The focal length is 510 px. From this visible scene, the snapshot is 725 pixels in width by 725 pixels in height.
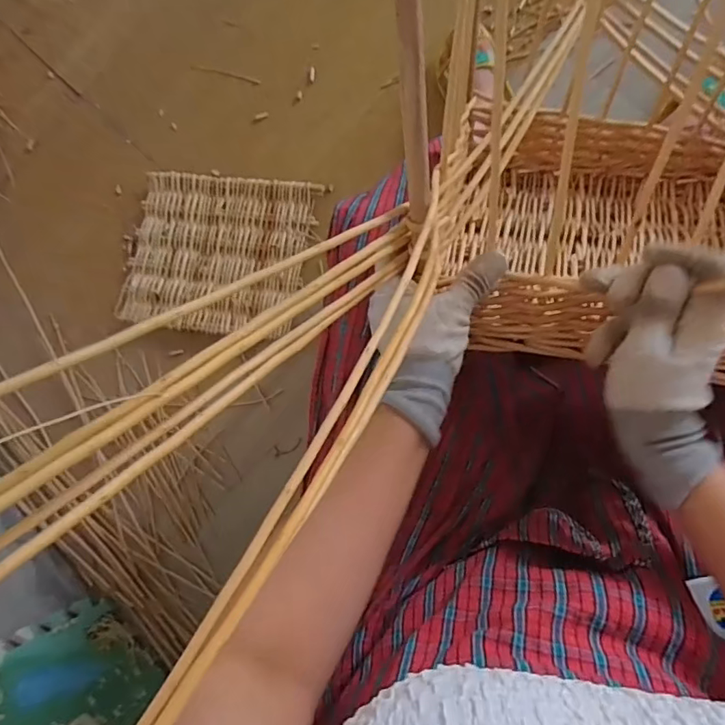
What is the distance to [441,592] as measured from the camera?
37.8 centimetres

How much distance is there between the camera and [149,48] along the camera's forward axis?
94.4cm

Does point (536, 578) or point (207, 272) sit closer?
point (536, 578)

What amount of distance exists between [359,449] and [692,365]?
0.22m

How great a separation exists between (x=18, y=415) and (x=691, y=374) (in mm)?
1044

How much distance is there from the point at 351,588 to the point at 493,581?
105mm

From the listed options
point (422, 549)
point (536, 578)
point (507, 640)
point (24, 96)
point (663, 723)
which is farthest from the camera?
point (24, 96)

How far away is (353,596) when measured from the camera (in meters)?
0.34

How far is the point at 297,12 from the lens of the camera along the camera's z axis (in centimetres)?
88.9

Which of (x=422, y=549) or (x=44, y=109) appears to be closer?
(x=422, y=549)

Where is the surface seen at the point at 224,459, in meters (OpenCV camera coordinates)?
(-0.231, 0.163, 0.865)

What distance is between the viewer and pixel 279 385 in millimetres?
863

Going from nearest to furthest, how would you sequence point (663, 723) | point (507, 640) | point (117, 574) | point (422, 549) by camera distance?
point (663, 723), point (507, 640), point (422, 549), point (117, 574)

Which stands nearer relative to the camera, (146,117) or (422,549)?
(422,549)

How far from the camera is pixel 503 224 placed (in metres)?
0.56

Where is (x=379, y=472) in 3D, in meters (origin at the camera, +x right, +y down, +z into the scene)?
(0.012, 0.078, 0.359)

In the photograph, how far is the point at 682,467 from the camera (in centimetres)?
33.0

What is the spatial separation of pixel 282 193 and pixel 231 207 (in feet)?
0.31

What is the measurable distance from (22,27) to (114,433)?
1.17 meters

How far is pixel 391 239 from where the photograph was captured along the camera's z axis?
37.9 cm

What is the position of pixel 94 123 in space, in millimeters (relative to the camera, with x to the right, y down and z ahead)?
(-493, -439, 962)

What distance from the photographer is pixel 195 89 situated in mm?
929

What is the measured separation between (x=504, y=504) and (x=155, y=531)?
25.40 inches
